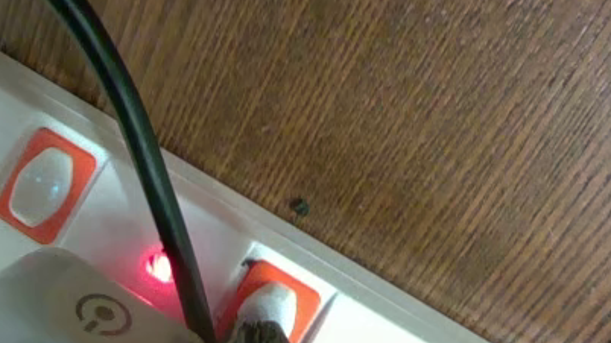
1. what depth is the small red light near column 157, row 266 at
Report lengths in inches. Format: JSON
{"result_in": 4}
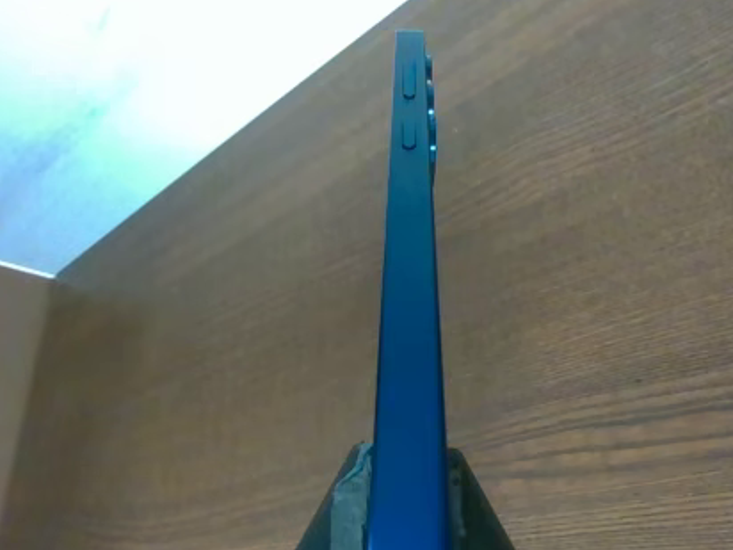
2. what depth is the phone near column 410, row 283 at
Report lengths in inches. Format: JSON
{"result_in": 3}
